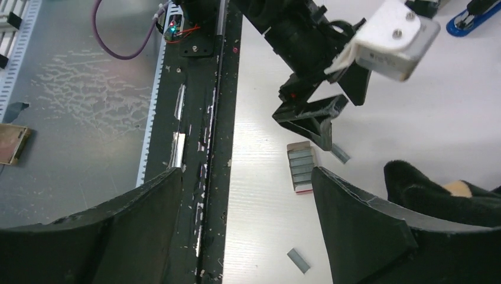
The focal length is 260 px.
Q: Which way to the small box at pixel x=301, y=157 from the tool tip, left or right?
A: Going by the photo, right.
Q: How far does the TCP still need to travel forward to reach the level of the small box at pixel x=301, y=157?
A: About 16.3 cm along the axis.
